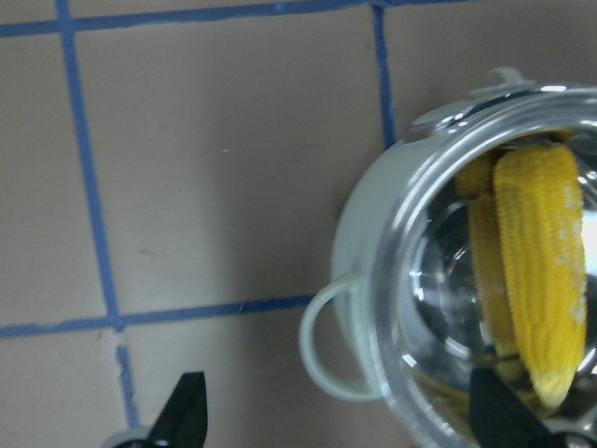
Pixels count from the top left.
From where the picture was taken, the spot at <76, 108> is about 33.8 centimetres away.
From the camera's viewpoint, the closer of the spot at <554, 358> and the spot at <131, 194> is the spot at <554, 358>.
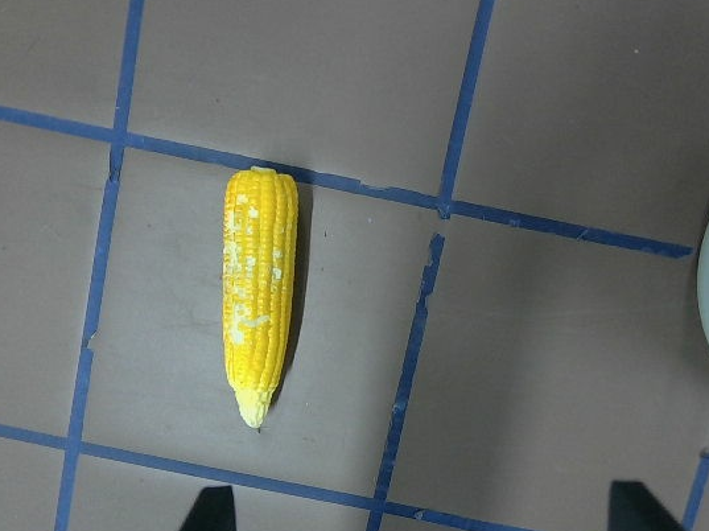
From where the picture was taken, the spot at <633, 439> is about 45.9 centimetres away.
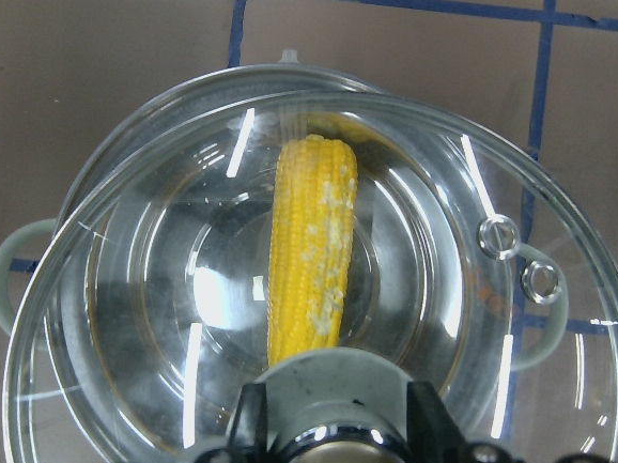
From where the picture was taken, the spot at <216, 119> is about 20.2 centimetres away.
